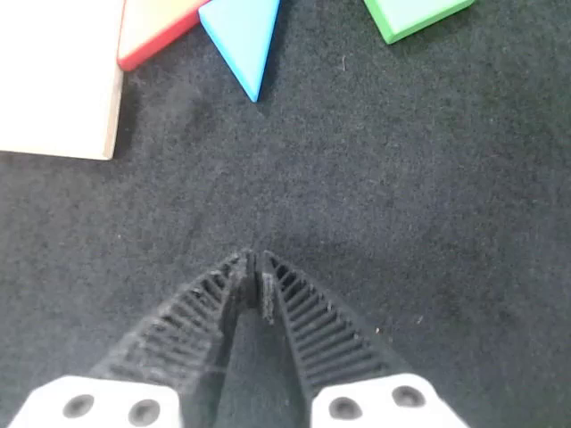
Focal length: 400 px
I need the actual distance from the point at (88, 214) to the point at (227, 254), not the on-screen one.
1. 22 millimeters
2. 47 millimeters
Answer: 2. 47 millimeters
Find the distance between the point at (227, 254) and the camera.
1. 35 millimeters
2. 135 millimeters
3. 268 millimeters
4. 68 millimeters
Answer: 2. 135 millimeters
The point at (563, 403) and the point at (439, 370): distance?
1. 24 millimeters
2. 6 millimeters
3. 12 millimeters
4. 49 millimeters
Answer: 4. 49 millimeters
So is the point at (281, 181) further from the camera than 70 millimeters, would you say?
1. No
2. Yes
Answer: 2. Yes
